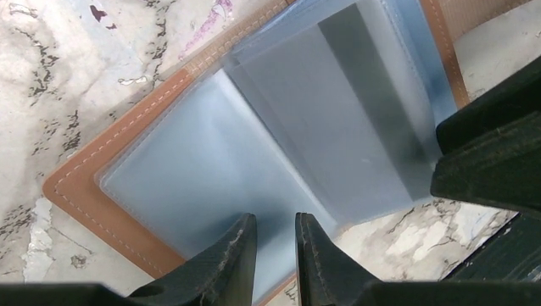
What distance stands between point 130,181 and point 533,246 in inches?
10.50

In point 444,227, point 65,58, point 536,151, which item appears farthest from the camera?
point 444,227

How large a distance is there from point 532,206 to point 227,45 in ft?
0.38

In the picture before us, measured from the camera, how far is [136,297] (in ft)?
0.24

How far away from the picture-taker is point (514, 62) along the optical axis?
7.38 inches

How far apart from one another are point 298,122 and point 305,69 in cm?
2.1

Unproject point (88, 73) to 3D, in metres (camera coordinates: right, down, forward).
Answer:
(-0.057, -0.025, 0.120)

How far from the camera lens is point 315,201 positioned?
0.16 m

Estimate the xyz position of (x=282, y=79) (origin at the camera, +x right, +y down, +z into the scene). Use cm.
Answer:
(0.5, -2.5, 12.9)

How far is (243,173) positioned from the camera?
14.2 cm

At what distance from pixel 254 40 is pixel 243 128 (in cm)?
3.1

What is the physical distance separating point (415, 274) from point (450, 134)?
0.362 ft

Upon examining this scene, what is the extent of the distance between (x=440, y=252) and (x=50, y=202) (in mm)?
197

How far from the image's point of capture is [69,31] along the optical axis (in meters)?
0.12

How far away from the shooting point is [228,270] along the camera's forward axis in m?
0.09

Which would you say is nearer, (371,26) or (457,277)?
(371,26)

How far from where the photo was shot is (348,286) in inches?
2.88

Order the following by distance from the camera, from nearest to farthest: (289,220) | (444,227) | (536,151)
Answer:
(536,151) → (289,220) → (444,227)

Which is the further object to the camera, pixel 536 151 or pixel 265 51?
pixel 265 51

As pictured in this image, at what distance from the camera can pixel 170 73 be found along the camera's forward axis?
0.13 meters

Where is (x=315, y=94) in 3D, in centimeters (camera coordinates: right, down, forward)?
(1.6, -2.0, 13.0)

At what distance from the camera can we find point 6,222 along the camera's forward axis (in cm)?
12.3

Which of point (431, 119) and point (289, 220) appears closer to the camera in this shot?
point (431, 119)
